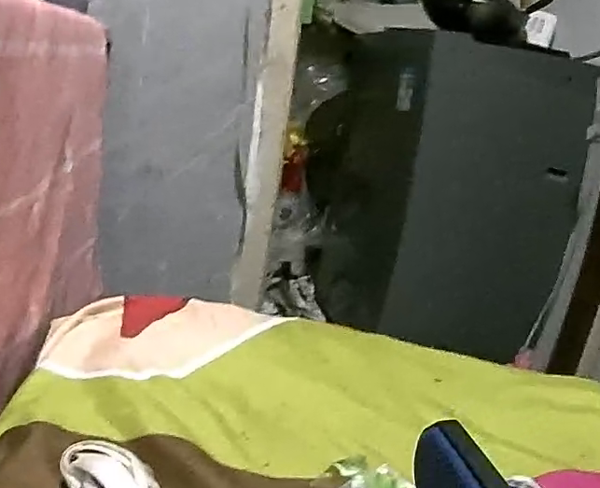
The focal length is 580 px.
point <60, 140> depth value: 447 mm
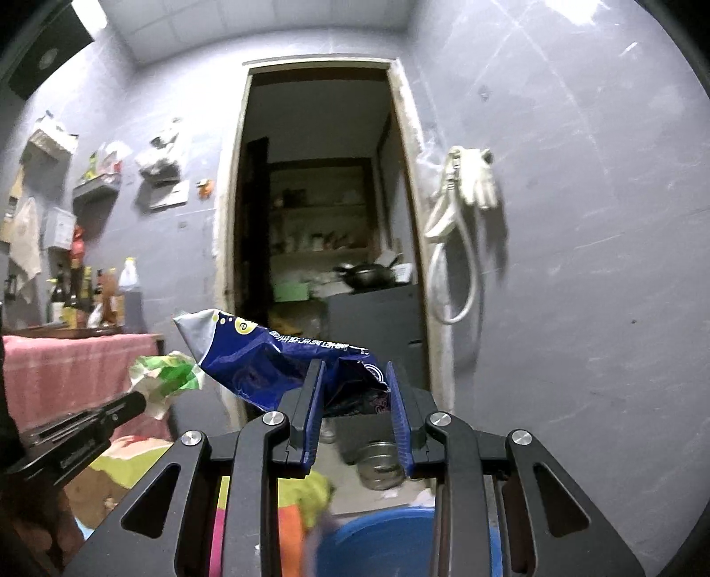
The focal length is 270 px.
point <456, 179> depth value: 731 mm
